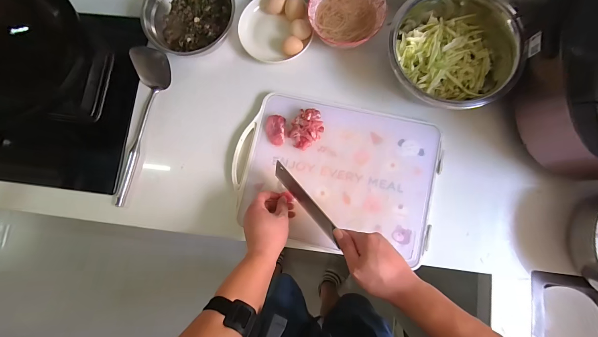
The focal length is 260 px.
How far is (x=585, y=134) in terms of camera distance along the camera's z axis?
400 mm

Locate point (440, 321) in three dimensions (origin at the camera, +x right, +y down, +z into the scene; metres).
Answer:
(0.173, 0.185, 0.315)

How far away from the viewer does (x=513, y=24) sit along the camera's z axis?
51.0cm

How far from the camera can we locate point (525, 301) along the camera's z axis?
20.90 inches

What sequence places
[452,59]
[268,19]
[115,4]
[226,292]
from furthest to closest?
[115,4], [268,19], [452,59], [226,292]

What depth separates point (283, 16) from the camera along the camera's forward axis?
2.043ft

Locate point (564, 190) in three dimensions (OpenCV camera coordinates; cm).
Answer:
(53.1, 4.3, 51.9)

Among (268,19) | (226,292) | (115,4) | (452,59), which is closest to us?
(226,292)

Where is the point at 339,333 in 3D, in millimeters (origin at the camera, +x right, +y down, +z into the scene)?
(88, 360, 565)

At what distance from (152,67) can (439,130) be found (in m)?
0.665

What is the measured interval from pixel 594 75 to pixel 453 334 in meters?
0.421

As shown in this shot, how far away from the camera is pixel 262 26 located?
0.626 meters

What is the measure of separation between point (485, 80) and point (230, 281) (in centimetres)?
64.9

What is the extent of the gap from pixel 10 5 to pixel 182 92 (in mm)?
361

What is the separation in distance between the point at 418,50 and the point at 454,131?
192 mm

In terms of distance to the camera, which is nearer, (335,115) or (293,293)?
(335,115)

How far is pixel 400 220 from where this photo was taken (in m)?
0.547

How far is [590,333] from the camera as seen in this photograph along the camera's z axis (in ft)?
2.147

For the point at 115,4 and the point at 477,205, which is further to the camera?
the point at 115,4

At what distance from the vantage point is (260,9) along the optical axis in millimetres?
622

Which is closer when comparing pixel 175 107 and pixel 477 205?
pixel 477 205

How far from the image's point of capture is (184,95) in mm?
637

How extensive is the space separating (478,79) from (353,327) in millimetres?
606
